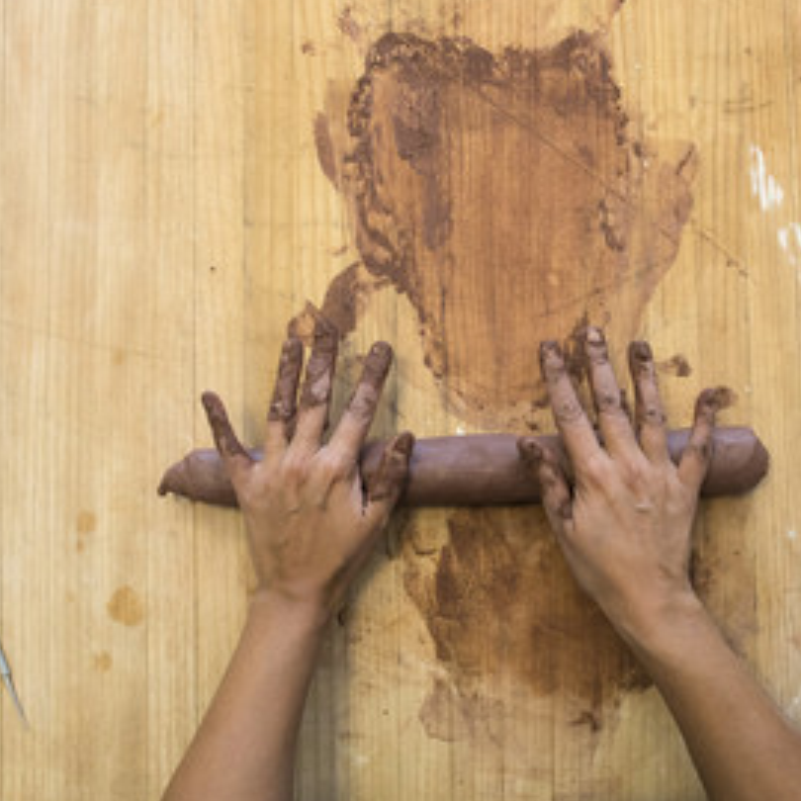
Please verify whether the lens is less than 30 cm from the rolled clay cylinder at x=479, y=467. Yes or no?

No.

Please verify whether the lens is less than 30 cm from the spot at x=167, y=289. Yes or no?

No.

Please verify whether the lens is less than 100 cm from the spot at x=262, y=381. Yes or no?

Yes.

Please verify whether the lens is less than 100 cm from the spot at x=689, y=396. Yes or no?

Yes.

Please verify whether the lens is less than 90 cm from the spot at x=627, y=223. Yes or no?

Yes.

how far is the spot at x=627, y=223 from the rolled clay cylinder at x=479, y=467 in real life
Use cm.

Approximately 17.8 cm.

